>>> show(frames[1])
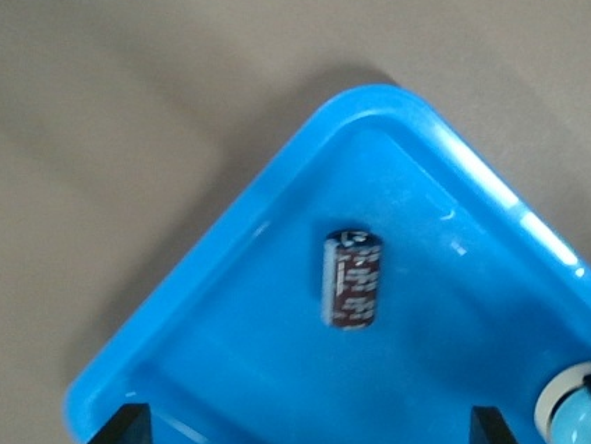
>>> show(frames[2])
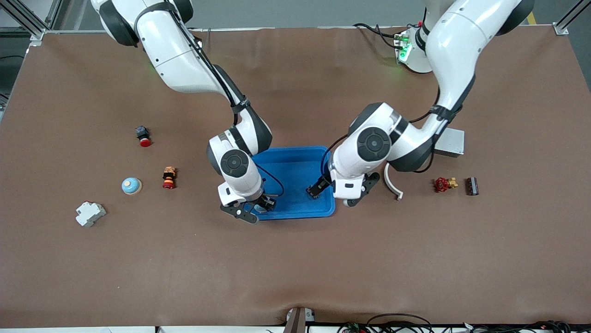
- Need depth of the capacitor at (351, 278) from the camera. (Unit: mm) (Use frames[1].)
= 271
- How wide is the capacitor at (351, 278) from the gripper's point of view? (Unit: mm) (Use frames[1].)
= 29
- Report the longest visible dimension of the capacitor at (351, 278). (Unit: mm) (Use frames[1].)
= 52
